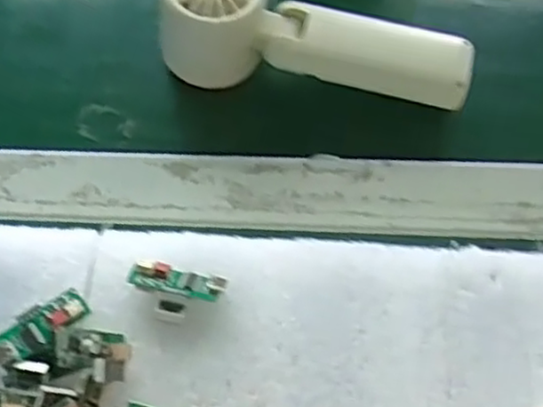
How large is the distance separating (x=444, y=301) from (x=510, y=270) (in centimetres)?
3.2

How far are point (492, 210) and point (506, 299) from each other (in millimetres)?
60

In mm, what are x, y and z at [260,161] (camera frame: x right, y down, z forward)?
(-6, -22, 362)

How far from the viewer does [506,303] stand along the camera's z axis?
0.291 m

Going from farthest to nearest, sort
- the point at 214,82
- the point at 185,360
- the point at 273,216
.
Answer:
the point at 214,82
the point at 273,216
the point at 185,360

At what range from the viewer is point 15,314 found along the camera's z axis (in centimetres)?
28.8

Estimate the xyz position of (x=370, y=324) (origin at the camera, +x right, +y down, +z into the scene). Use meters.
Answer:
(0.041, 0.050, 0.286)

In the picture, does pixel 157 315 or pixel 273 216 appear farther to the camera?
pixel 273 216

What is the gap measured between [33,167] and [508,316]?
247 mm

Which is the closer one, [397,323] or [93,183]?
[397,323]

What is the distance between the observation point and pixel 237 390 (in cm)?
27.5

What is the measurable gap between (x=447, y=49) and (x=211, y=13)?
12.1cm

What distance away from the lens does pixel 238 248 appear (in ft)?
0.988

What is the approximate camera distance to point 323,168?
14.10 inches

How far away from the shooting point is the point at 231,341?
28.3 cm

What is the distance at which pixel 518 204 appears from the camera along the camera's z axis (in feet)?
1.116

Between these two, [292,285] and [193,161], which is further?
[193,161]

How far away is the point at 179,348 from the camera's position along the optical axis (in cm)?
28.0

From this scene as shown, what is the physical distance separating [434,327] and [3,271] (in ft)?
0.608

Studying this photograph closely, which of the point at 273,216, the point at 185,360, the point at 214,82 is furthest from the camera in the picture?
the point at 214,82

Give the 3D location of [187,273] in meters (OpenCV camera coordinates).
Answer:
(-0.035, 0.029, 0.290)

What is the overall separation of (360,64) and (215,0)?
8.2cm

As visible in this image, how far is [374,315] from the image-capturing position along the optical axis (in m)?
0.288
